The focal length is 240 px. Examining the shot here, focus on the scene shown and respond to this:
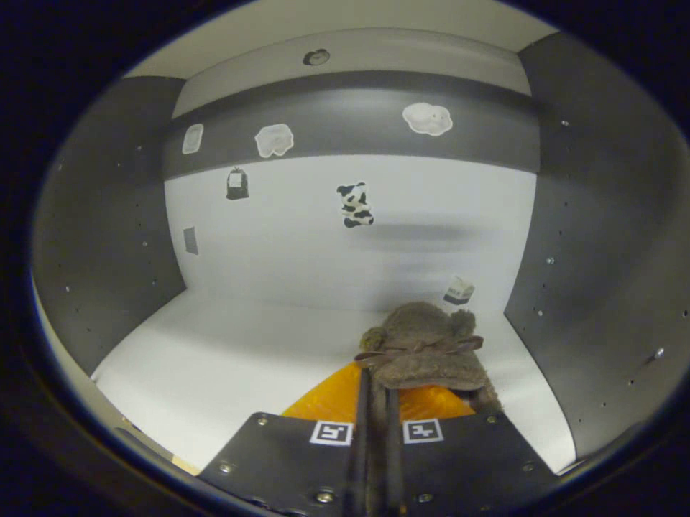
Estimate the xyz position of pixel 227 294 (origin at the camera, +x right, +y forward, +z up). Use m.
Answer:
(-0.175, 0.306, -0.057)

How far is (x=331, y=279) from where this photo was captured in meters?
0.263

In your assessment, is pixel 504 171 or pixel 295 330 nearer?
pixel 504 171

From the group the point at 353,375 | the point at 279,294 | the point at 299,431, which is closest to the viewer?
the point at 299,431

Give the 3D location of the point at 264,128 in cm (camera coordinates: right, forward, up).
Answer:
(-9.3, 20.2, 15.8)

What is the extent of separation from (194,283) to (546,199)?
0.482 meters

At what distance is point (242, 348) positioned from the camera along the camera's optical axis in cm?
21.2

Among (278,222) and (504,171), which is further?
(278,222)

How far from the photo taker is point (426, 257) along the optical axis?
232 mm

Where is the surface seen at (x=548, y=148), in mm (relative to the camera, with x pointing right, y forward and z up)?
(196, 137, 131)

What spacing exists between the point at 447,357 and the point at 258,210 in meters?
0.240

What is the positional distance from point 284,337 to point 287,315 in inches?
1.71

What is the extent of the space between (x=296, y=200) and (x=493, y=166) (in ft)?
0.678

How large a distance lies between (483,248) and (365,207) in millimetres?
136

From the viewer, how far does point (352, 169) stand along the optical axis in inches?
8.21

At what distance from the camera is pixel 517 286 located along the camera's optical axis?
0.216m

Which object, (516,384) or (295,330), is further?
(295,330)

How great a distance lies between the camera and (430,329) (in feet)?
0.455

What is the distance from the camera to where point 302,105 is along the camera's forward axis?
7.35 inches

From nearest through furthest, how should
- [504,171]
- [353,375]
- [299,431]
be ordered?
[299,431], [353,375], [504,171]

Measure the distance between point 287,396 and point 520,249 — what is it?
29.2 centimetres

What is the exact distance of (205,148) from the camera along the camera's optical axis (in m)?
0.220

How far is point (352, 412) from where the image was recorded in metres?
0.080
